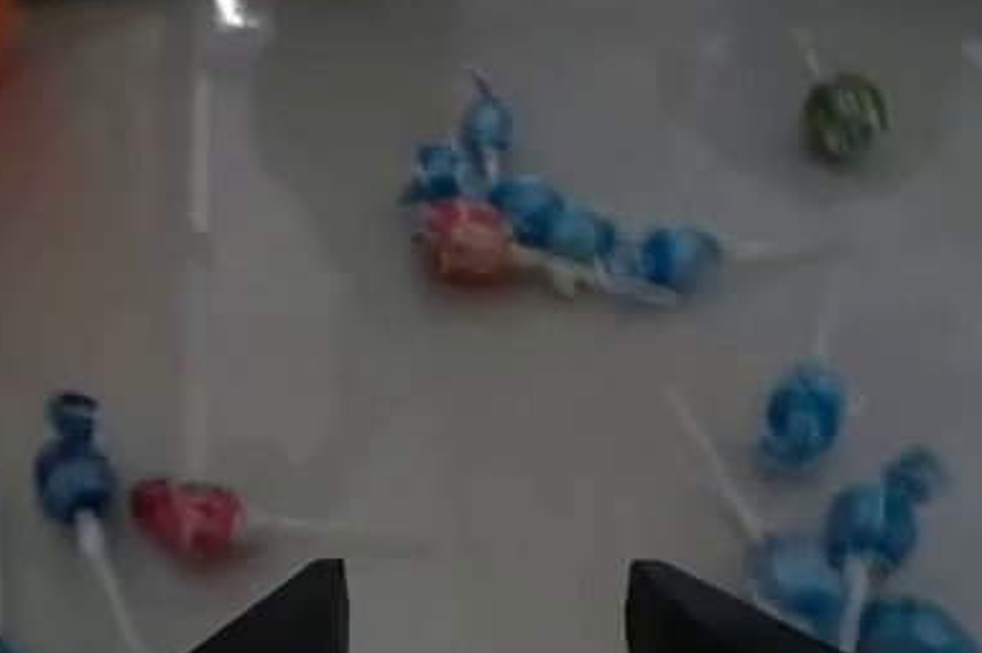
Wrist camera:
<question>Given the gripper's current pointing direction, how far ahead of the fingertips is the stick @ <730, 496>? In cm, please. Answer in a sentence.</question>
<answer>The approach-axis offset between the TCP and the stick @ <730, 496> is 10.8 cm.</answer>
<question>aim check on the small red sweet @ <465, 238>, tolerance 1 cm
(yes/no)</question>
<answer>no</answer>
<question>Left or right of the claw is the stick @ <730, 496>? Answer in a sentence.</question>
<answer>In this image, the stick @ <730, 496> sits on the gripper's right.</answer>
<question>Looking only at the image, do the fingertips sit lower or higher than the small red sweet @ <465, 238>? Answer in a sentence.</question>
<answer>The fingertips are lower in the image.</answer>
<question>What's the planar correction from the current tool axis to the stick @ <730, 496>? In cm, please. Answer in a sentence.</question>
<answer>In the tool frame, pointing the fingers straight at the stick @ <730, 496> calls for a shift of 7.3 cm right and 3.4 cm down.</answer>
